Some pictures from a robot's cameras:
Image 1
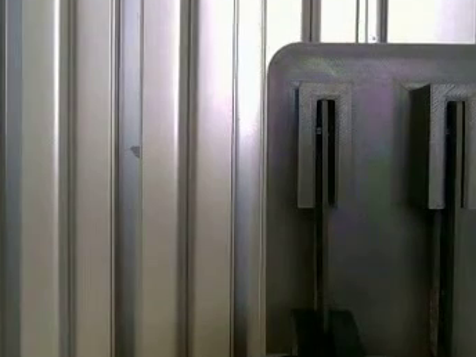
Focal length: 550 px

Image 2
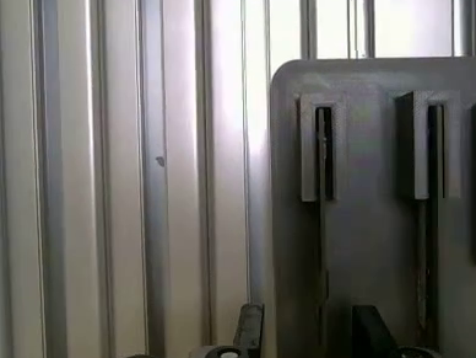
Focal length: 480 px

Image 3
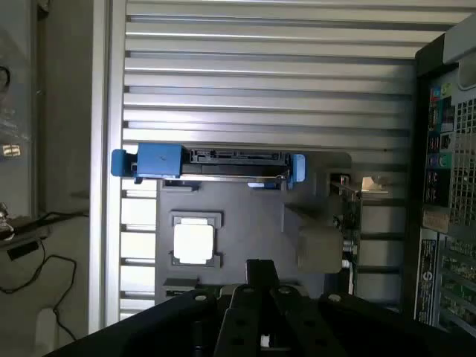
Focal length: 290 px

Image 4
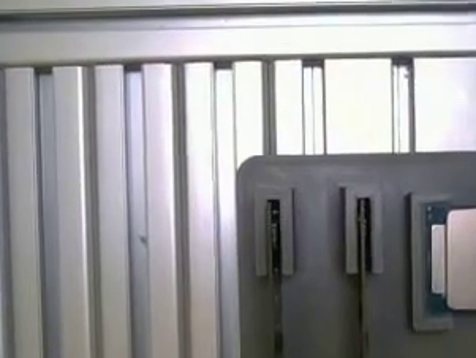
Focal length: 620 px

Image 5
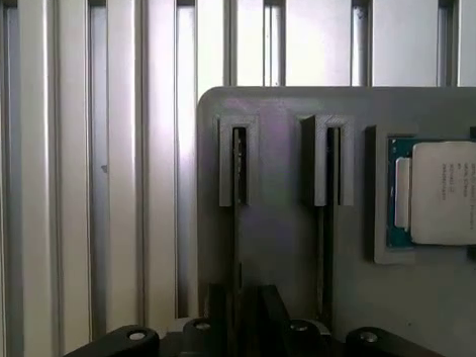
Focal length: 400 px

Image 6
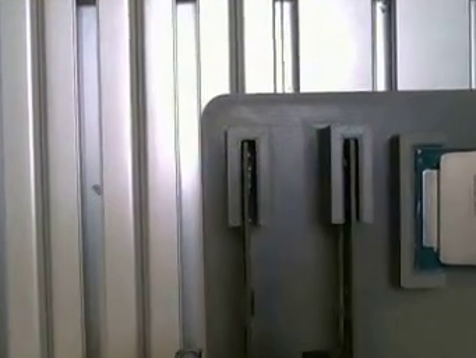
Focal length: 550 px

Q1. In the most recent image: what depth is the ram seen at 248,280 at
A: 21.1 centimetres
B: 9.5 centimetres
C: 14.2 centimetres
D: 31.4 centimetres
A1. A

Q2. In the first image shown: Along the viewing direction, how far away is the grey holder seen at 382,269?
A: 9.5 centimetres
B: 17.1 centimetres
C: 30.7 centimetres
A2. B

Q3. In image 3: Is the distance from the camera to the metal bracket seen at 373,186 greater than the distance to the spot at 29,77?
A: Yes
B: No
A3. B

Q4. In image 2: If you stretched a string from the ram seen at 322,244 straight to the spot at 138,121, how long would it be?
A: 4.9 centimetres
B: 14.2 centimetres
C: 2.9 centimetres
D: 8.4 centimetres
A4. D

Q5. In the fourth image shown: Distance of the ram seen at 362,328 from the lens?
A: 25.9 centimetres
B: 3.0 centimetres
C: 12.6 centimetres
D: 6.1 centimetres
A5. A

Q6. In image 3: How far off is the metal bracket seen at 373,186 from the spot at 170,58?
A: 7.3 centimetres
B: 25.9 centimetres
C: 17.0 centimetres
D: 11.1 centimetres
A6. B

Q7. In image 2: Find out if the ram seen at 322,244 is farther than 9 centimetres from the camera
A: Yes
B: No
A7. A

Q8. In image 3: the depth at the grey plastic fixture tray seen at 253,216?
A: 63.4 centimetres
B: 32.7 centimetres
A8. B

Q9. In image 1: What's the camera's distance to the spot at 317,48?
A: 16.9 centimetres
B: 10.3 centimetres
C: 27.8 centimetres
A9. A

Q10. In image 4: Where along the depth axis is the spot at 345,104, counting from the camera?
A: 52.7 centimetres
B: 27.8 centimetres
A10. B

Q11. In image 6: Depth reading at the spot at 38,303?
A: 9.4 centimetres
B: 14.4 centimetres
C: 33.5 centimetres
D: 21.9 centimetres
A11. D

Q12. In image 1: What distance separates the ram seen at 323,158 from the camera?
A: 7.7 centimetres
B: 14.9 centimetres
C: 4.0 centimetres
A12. B

